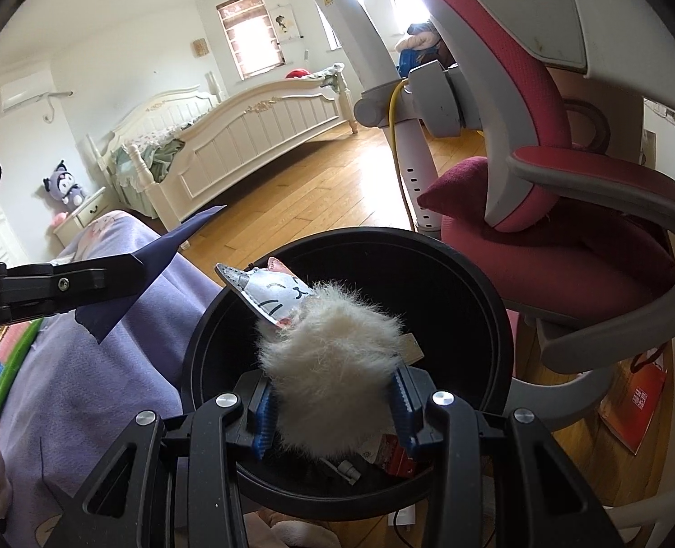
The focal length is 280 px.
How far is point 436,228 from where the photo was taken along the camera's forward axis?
1.603ft

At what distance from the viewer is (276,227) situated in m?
1.321

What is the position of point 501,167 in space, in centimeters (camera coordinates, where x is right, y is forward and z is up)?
(15.7, 21.9, 10.2)

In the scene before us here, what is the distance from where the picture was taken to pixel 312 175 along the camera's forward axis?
172.6cm

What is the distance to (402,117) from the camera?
13.95 inches

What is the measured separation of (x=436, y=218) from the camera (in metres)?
0.479

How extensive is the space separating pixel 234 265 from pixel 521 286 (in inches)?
44.34

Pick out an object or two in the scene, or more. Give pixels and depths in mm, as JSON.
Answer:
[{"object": "black bin", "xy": [490, 294], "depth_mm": 194}]

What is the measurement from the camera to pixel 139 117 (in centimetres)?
229.0

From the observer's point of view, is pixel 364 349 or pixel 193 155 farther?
pixel 193 155

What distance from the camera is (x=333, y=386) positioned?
0.088 meters

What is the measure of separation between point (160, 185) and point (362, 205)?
3.597ft

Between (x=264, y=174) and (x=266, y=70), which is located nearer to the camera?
(x=264, y=174)

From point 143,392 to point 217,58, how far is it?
4.304 meters

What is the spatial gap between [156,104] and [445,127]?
370.7 centimetres

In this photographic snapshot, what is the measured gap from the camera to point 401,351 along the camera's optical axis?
10.2 centimetres

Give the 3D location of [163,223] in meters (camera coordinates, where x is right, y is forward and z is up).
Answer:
(-0.977, 1.330, 0.291)

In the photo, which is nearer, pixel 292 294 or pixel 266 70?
pixel 292 294
